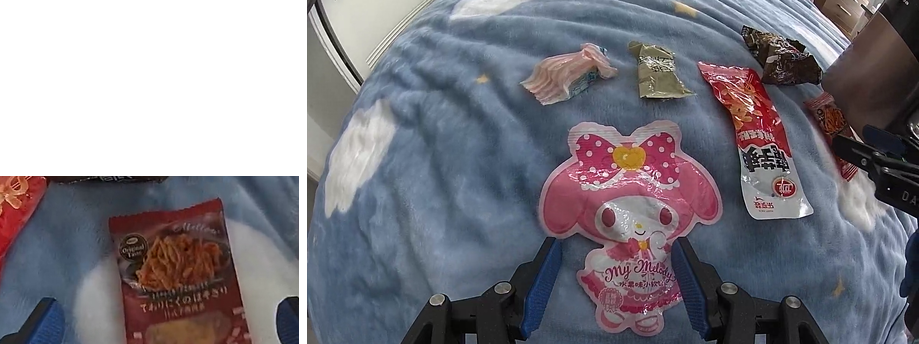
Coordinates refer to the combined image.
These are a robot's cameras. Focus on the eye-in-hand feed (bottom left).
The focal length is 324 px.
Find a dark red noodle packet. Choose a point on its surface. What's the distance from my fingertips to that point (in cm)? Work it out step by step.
Where the fingertips would meet: at (173, 302), depth: about 12.9 cm
Dark red noodle packet: at (185, 298), depth: about 13.6 cm
Forward = object depth - fingertip depth = 13.6 - 12.9 = 0.7 cm
Right of the fingertips: about 0.5 cm
Down from the fingertips: about 0.0 cm
Distance = sqrt(forward^2 + right^2 + down^2) = sqrt(0.7^2 + 0.5^2 + 0.0^2) = 0.9 cm
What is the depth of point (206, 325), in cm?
12.9
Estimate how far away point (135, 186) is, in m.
0.175
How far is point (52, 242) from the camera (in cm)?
15.7
